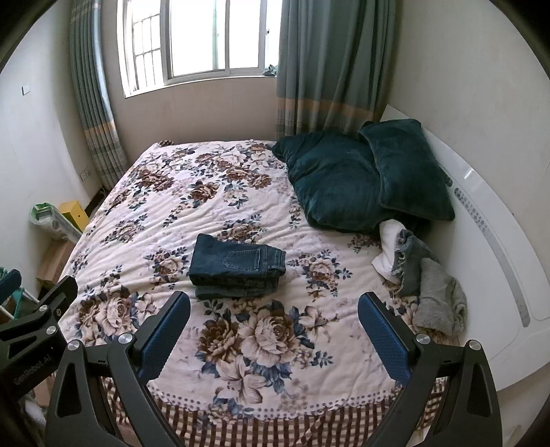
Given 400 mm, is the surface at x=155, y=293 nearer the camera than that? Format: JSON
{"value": false}
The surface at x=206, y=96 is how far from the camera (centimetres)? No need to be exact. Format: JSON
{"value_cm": 137}
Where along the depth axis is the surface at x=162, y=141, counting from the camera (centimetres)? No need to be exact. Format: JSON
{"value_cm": 150}
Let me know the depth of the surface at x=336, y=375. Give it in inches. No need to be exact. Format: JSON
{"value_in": 20}
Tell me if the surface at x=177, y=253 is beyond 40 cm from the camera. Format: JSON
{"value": true}
